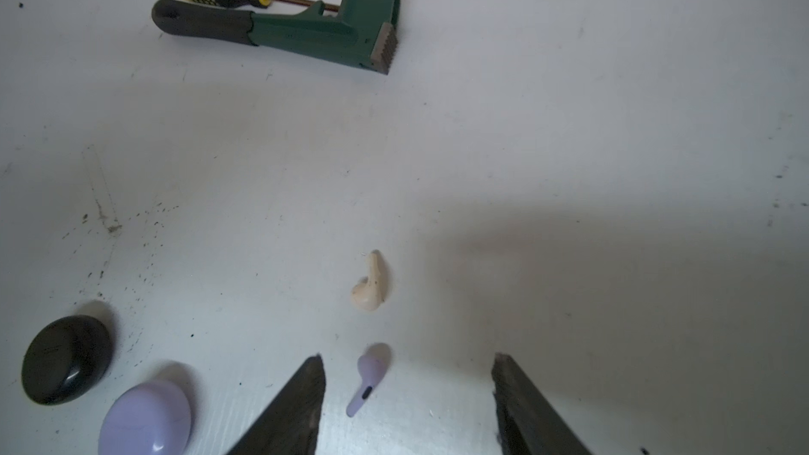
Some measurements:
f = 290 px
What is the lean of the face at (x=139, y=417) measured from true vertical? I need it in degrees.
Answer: ~85°
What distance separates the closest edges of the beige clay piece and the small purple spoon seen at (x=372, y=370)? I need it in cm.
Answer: ~2.4 cm
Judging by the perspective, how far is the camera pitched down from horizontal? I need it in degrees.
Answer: ~75°
